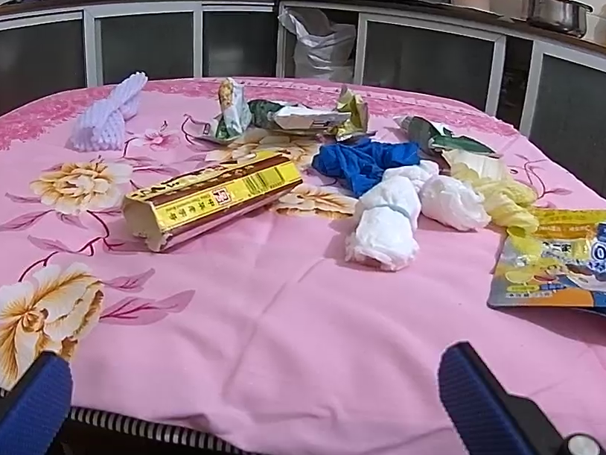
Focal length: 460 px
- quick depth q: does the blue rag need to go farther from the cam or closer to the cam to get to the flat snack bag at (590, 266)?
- closer
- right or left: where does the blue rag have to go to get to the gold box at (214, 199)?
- left
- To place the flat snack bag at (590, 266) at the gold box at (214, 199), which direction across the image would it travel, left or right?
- left
